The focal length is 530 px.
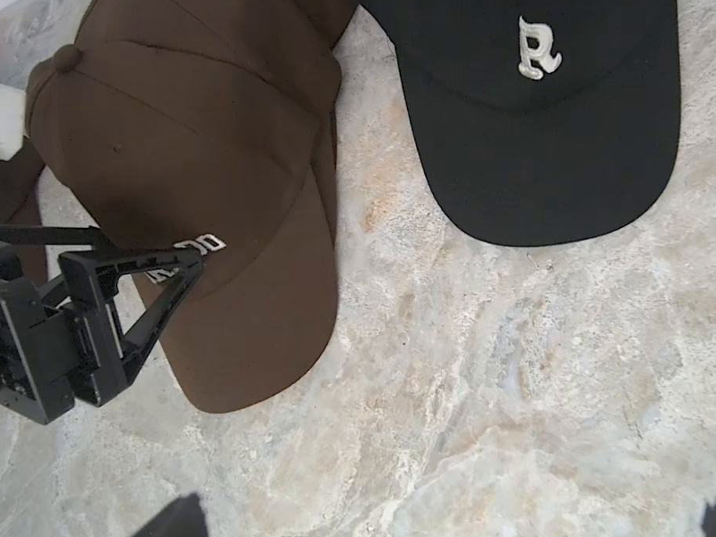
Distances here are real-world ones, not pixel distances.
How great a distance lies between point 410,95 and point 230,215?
0.444 ft

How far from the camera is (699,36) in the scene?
291mm

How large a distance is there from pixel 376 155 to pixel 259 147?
0.282ft

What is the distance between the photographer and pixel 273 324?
380 mm

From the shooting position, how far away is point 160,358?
0.450 m

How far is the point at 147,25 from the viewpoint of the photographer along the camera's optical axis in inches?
12.45

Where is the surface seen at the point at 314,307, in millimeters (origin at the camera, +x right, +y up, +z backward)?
(-27, -24, -383)

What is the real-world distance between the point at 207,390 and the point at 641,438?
288mm

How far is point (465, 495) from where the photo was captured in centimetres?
34.1

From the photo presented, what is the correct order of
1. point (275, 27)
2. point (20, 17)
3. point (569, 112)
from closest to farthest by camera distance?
point (569, 112), point (275, 27), point (20, 17)

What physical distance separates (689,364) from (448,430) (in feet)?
0.512

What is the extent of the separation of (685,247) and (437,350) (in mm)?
170

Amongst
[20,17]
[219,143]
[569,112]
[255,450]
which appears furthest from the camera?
[20,17]

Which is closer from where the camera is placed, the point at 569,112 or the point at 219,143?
the point at 569,112

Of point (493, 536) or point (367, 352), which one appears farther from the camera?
point (367, 352)

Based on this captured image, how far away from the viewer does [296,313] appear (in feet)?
1.251

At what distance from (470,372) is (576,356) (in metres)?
0.070

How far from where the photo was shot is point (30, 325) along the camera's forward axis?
0.881 ft

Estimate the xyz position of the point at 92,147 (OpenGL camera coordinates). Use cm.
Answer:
(-13.3, 6.0, -30.2)

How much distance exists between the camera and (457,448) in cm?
34.5

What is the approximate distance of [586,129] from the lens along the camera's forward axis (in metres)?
0.293

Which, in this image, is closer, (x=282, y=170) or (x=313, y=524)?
(x=282, y=170)

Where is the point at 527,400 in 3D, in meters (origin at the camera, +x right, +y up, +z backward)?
(0.108, -0.079, -0.327)
